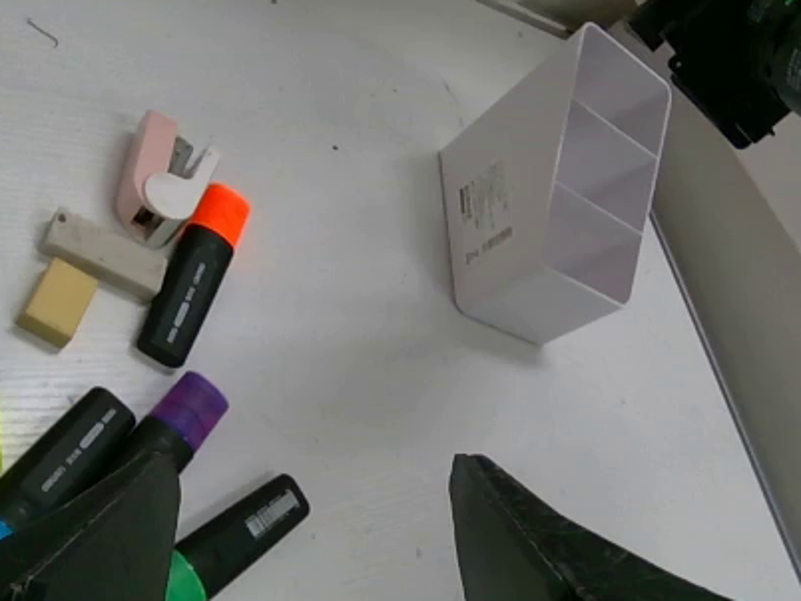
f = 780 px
Could you work out how far sideways the hand needs to shift to line up with the green marker? Round it.
Answer: Left 4 cm.
Going 3.8 cm along the direction the fingers point: short of the green marker still?
Answer: Yes.
